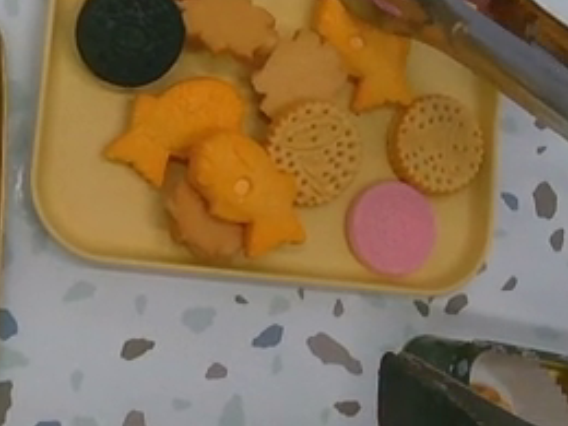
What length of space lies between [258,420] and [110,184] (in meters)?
0.13

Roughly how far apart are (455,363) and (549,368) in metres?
0.06

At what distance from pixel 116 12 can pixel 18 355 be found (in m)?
0.15

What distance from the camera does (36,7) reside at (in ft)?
1.19

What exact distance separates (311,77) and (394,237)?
0.08 meters

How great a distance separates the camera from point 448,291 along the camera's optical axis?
0.41 metres

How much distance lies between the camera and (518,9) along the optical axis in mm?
328

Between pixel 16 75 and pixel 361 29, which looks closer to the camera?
pixel 16 75

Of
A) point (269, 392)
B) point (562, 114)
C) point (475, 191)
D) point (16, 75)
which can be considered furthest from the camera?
point (475, 191)

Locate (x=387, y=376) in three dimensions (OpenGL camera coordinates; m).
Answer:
(0.017, -0.028, -0.146)

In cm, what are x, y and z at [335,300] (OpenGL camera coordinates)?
(2.3, -4.1, -40.5)

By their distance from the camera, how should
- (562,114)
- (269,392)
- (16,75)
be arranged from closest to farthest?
1. (562,114)
2. (16,75)
3. (269,392)

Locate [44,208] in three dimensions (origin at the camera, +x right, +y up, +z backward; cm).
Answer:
(-10.2, 0.2, -35.3)

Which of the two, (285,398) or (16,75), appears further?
(285,398)

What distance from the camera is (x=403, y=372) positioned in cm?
13.7

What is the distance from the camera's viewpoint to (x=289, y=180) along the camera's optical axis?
1.224 feet

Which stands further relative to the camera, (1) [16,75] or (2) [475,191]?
(2) [475,191]

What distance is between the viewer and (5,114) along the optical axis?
1.135 ft

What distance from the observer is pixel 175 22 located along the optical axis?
358 mm

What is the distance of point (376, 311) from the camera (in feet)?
1.35

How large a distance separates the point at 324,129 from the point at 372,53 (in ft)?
0.15

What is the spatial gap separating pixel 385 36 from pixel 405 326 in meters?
0.14

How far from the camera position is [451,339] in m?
0.40
